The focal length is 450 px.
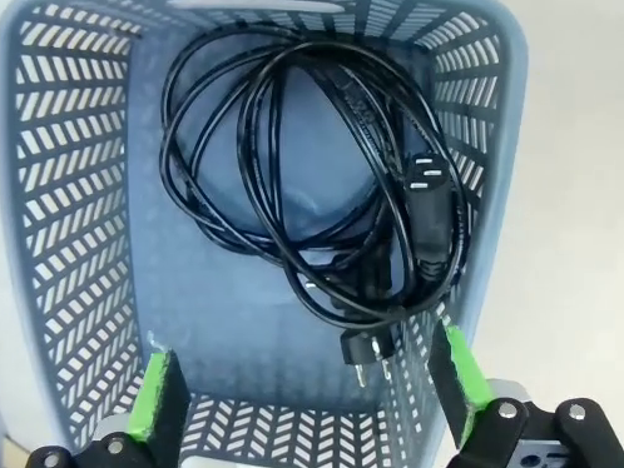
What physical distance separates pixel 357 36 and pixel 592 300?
10.36 inches

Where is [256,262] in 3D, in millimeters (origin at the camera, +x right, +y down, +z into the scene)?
(-39, 20, 319)

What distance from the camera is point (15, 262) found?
196mm

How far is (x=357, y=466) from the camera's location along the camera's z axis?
0.994ft

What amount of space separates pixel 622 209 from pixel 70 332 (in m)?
0.39

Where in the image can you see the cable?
(421, 170)

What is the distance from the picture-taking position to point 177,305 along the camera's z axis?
1.107ft

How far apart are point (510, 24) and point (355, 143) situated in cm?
15.0

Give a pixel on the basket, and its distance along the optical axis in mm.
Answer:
[57,180], 222 mm

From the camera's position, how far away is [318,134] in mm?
285

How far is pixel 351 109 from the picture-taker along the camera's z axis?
0.27 meters

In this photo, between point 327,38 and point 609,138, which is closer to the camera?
point 327,38

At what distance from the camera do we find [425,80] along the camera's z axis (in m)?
0.27

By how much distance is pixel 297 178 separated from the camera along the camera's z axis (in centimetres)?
29.6

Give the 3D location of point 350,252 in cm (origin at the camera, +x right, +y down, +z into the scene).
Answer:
(2.5, 1.2, 30.2)

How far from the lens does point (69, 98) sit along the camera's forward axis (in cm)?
21.9

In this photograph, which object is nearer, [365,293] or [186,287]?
[365,293]

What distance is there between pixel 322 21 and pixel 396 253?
6.28 inches
